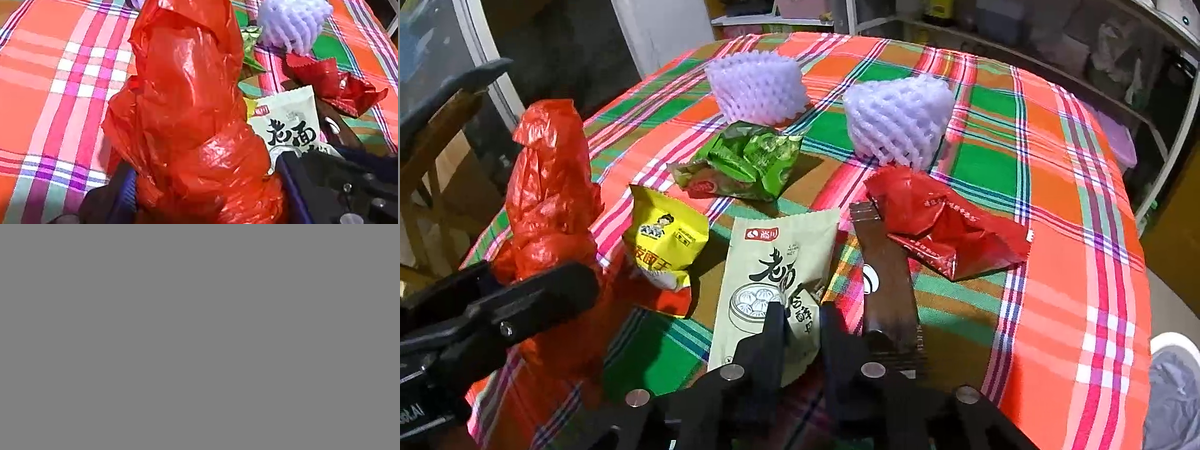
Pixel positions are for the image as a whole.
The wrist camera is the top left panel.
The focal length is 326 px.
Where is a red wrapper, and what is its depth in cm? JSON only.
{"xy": [337, 79], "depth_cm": 23.2}
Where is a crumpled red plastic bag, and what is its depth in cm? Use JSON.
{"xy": [193, 128], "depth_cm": 9.1}
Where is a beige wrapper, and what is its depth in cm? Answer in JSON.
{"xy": [290, 128], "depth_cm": 20.1}
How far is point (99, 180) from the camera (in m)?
0.145
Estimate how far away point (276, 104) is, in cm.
21.0
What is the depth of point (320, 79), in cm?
23.2
